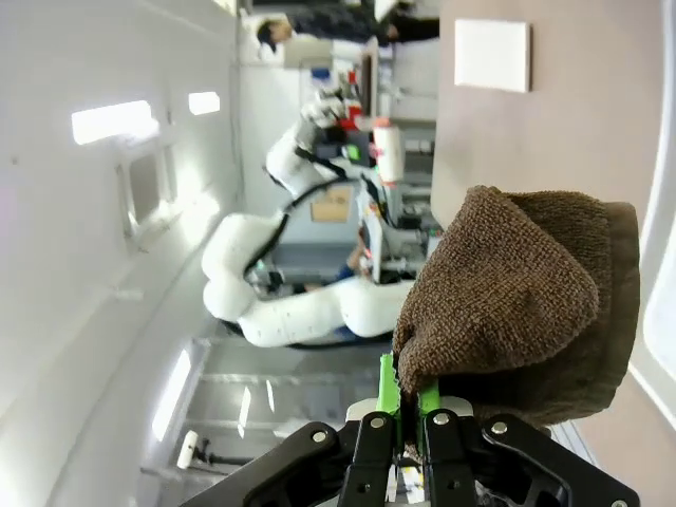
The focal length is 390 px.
The distance from the camera to the surface at x=226, y=203 is 16 ft.
The distance from the camera to the surface at x=139, y=466 is 8 ft.
The distance from the camera to the surface at x=335, y=362 is 13 ft.
The distance from the camera to the surface at x=73, y=449 is 5 ft.
The distance from the camera to the surface at x=203, y=15 is 12 ft.
